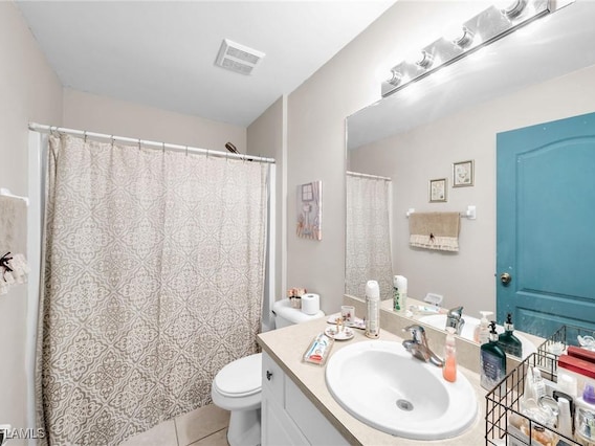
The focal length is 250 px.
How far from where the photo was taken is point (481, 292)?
856 millimetres

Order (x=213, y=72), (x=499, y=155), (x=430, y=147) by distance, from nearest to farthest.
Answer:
(x=499, y=155) < (x=430, y=147) < (x=213, y=72)

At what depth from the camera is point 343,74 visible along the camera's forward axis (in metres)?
1.48

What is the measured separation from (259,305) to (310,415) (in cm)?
135

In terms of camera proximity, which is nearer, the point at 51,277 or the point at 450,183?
the point at 450,183

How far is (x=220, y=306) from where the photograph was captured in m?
1.93

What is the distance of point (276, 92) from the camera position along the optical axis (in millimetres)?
1992

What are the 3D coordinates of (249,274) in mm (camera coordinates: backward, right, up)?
(-2048, -376, -415)

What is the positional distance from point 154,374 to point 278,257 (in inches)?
45.4

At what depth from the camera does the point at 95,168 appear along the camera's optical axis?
1.57m

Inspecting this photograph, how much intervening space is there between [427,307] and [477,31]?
104 centimetres

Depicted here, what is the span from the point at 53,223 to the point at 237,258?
3.50 ft

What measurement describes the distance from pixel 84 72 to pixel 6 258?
143 centimetres

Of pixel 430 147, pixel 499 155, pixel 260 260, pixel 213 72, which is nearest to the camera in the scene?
pixel 499 155

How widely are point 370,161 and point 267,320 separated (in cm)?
160

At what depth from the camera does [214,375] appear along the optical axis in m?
1.92

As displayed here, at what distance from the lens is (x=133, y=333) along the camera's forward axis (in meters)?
1.66

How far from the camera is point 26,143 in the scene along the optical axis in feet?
4.63

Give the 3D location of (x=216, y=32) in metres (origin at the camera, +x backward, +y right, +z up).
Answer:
(-1.40, -0.44, 1.04)

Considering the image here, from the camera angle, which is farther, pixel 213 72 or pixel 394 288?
pixel 213 72

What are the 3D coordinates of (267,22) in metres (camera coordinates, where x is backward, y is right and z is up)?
(-1.32, -0.15, 1.04)

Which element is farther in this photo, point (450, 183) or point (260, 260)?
point (260, 260)

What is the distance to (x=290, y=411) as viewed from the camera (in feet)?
2.93
